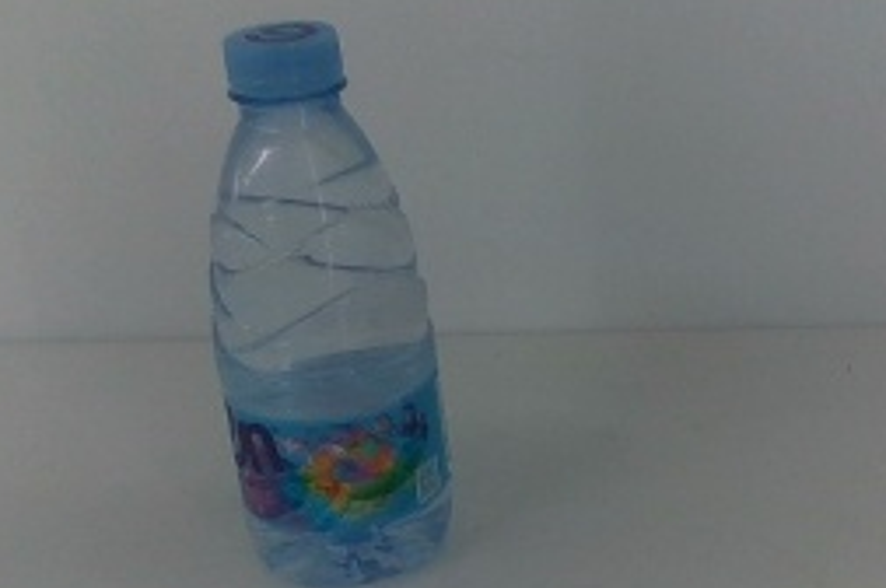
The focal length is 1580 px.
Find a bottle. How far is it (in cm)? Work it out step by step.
Position in the image: (327, 365)
Edges: (271, 27), (364, 583)
Size in pixels = √((364 - 271)² + (583 - 27)²) = 564 px
Real size ≈ 16.5 cm
Distance from the camera = focal length × real size / size in pixels = 1580 × 16.5 / 564 = 46.2 cm
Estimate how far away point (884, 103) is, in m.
0.60
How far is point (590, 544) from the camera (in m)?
0.50
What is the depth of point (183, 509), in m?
0.54
